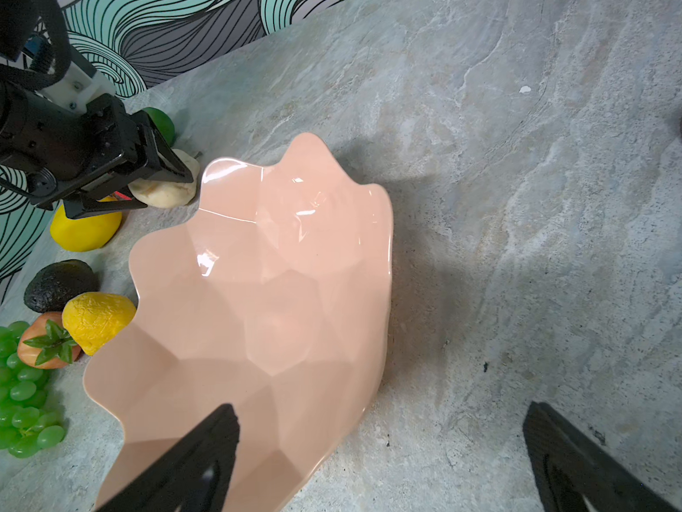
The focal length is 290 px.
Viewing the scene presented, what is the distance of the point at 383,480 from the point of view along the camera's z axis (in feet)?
0.580

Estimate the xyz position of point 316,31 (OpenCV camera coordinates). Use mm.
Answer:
(-33, -304, 427)

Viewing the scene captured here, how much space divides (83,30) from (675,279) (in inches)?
35.55

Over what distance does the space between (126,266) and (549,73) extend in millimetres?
517

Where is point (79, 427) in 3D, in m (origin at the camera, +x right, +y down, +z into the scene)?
(-0.261, 0.163, 0.340)

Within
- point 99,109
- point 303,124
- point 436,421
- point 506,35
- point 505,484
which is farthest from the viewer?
point 303,124

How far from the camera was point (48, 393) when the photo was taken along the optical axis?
1.291ft

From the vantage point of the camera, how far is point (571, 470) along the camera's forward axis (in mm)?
66

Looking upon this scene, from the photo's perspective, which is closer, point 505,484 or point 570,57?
point 505,484

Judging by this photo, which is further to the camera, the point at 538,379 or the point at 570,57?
the point at 570,57

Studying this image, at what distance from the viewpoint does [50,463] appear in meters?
0.341

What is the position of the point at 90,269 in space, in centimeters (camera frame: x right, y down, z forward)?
(-32.6, 1.7, 43.8)

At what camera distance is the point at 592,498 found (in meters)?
0.060

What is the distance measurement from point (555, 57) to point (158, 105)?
64.2 centimetres

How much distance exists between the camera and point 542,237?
17.8 cm

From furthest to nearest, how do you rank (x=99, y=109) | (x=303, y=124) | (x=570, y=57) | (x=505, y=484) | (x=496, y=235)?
(x=303, y=124)
(x=99, y=109)
(x=570, y=57)
(x=496, y=235)
(x=505, y=484)

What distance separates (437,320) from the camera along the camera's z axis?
194mm

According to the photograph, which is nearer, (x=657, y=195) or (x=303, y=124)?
(x=657, y=195)

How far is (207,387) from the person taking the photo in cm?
24.8

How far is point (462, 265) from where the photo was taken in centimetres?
19.9

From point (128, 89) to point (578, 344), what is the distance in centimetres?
90.5

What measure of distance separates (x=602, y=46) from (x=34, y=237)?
898 millimetres

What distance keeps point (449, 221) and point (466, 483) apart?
15.5cm
